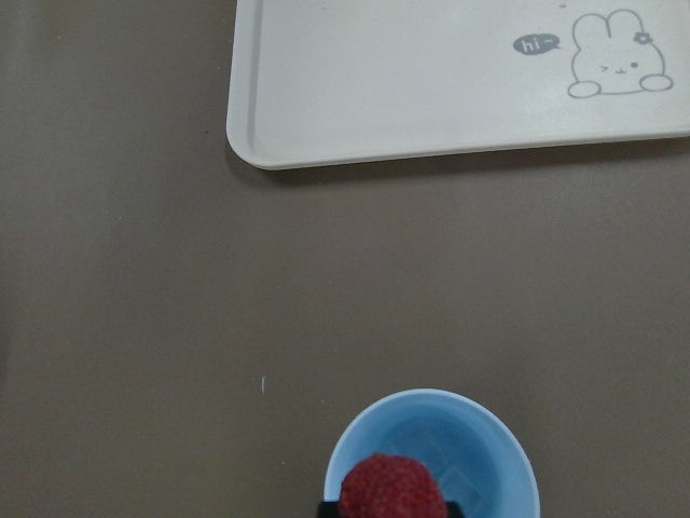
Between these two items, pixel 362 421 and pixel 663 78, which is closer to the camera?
pixel 362 421

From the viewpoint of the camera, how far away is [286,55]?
35.4 cm

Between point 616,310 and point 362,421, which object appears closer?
point 362,421

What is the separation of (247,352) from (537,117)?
22.6cm

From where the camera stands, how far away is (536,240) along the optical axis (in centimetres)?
28.5

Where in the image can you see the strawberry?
[390, 488]

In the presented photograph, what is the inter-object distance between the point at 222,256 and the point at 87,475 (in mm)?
149

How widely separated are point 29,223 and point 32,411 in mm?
130

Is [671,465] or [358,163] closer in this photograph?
[671,465]

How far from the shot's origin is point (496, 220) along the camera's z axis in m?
0.293

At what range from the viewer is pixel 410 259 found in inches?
11.61

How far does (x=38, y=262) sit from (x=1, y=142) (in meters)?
0.112

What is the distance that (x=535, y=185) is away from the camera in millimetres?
295

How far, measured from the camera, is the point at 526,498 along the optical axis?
0.180 metres

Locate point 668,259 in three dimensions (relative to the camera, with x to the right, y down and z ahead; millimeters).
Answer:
(175, 1, 270)

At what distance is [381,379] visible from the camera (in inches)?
10.90

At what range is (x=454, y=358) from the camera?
27.3cm

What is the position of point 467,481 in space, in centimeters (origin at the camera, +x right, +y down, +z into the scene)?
(5.9, 11.0, 24.4)
